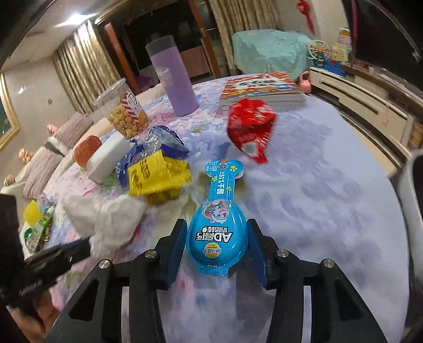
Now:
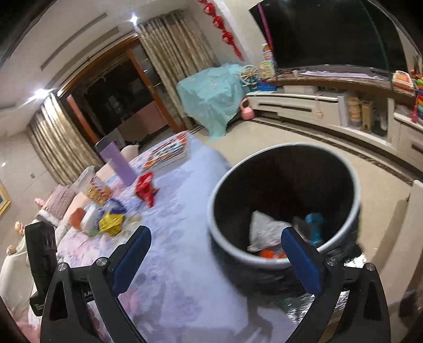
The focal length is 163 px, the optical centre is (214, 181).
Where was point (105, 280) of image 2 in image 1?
on the gripper
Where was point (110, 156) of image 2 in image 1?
[167, 65]
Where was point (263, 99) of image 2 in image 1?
[328, 79]
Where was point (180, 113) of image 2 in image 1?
[229, 63]
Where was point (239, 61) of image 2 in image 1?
[310, 33]
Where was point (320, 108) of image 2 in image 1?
[387, 115]
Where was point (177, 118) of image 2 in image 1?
[224, 68]
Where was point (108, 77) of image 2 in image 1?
[156, 13]
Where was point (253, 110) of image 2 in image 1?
[311, 85]
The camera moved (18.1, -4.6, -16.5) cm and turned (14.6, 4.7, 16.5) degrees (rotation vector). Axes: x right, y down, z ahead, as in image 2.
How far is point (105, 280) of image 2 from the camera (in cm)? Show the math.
Same point in image 1: it moves with the camera, so can't triangulate
Depth ~ 5.1 cm
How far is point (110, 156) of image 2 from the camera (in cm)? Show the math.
Same point in image 1: (167, 65)
Lens distortion: too large to triangulate
Depth ~ 46.8 cm
